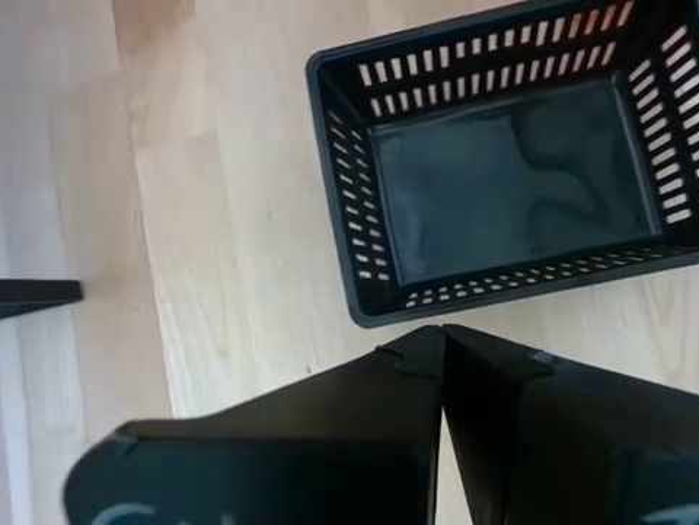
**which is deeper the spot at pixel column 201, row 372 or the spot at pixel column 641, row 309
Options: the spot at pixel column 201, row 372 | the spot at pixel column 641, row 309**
the spot at pixel column 201, row 372

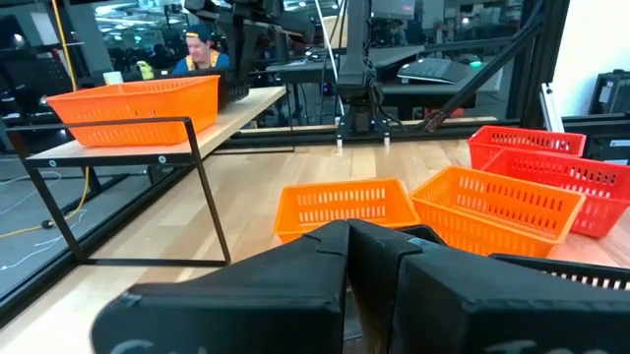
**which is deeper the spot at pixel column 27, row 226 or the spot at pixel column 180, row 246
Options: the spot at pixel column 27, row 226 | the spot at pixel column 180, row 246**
the spot at pixel column 27, row 226

